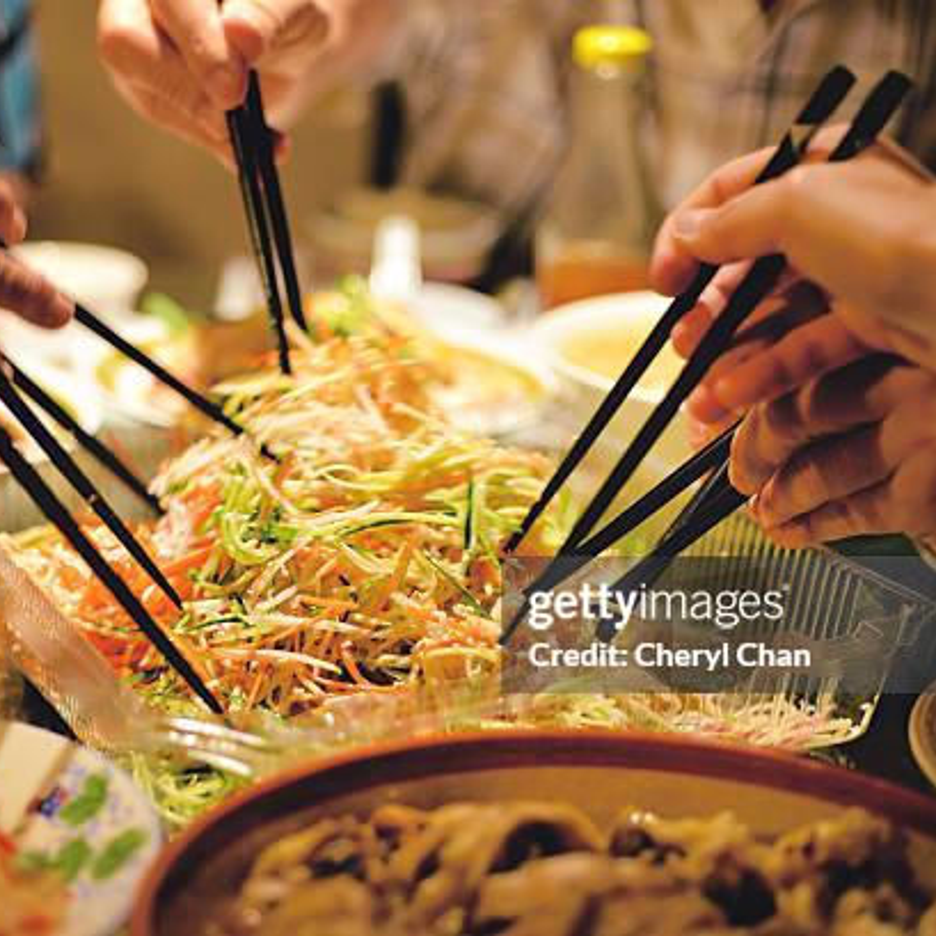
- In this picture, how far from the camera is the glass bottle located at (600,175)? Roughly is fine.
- Around 137 cm
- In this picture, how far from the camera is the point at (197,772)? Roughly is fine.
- Around 63 cm
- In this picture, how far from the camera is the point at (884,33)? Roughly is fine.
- Around 142 cm
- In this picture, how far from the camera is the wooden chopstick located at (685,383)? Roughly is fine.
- Around 66 cm
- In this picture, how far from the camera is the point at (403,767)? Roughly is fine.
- Around 60 cm
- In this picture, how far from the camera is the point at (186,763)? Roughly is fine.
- Around 62 cm
